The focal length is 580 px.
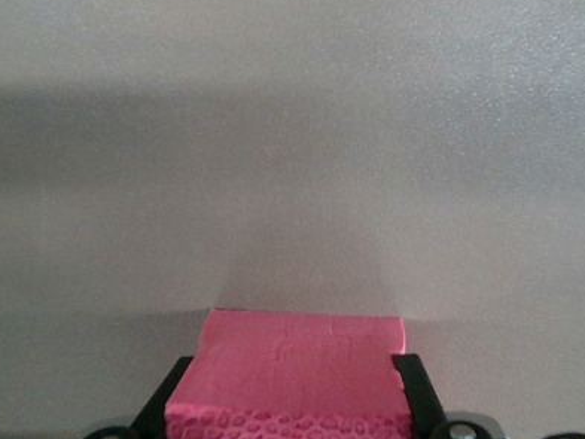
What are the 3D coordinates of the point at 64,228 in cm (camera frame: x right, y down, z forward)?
(-7.1, 0.2, 18.6)

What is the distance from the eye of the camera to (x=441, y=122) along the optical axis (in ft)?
0.557

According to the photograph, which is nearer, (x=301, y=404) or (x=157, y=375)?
(x=301, y=404)

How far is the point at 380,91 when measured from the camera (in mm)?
169

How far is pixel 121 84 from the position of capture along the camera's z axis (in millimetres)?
175

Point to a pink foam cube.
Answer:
[289,421]

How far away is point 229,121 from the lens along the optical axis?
17.5cm

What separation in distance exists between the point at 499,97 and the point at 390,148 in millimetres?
36

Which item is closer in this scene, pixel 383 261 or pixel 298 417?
pixel 298 417

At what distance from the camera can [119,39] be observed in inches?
6.77

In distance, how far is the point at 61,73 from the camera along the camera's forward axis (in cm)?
17.6

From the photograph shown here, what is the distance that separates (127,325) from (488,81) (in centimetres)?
13.6

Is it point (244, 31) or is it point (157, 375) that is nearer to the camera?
point (244, 31)

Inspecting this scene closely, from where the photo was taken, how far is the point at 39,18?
17.3 cm

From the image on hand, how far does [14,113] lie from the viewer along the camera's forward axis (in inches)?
7.06

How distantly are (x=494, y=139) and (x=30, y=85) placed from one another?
142 millimetres

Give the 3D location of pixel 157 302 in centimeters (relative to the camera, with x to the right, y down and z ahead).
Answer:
(-4.2, 2.6, 18.8)

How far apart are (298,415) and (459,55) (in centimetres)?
10.9
